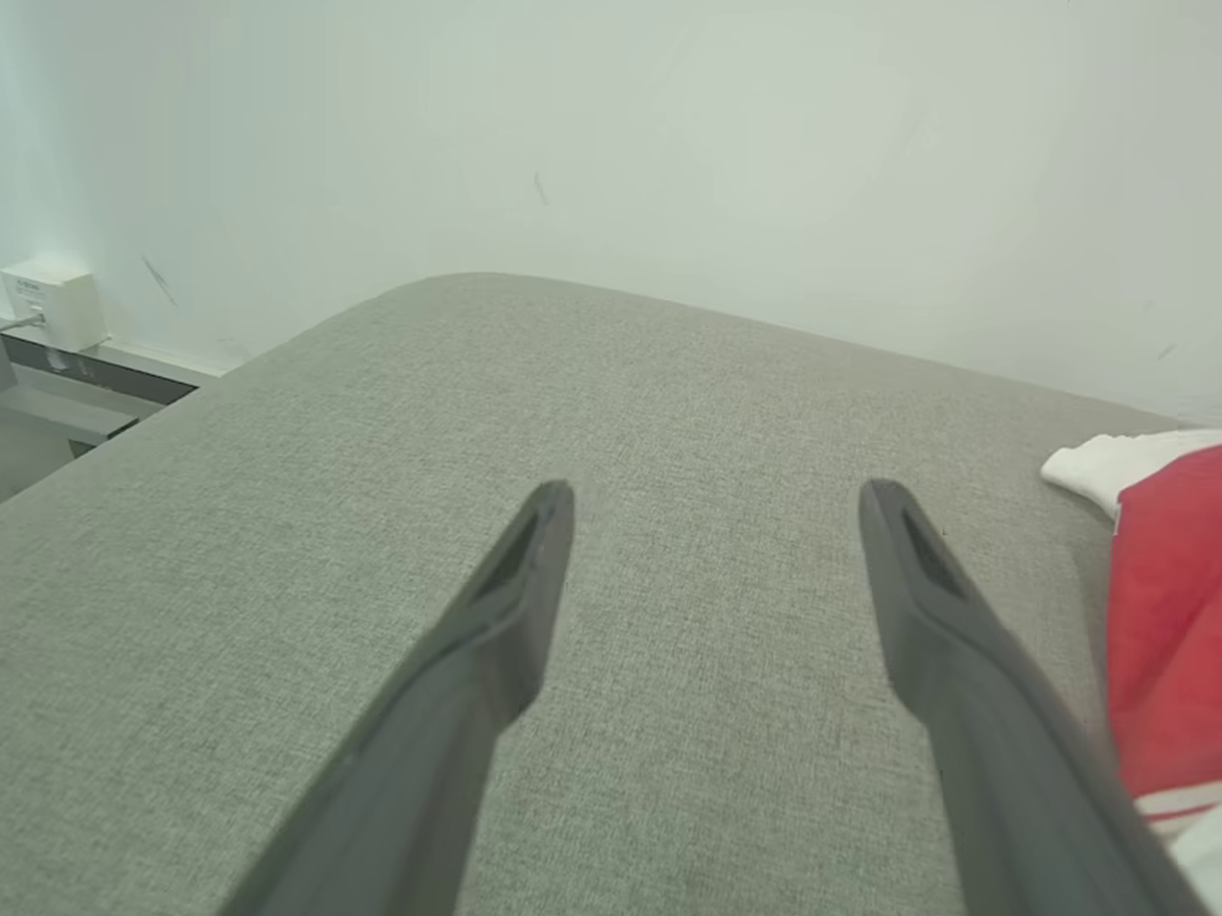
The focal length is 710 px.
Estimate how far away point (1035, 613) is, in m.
0.267
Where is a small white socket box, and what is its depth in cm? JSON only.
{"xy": [53, 300], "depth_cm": 77.6}
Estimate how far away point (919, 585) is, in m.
0.086
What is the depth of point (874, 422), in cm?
37.2
